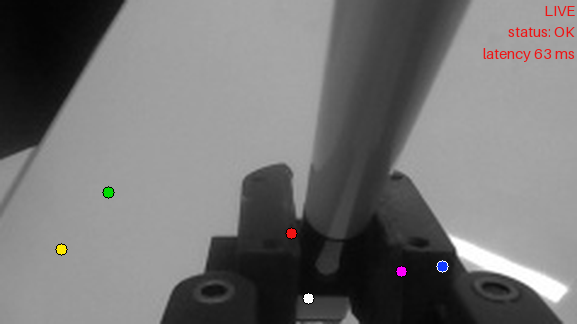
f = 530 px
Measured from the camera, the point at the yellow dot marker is 271 millimetres away.
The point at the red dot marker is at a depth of 83 millimetres.
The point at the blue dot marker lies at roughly 75 millimetres from the camera.
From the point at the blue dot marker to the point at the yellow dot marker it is 243 millimetres.
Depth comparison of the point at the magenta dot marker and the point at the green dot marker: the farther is the point at the green dot marker.
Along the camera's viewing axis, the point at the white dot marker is 97 millimetres out.
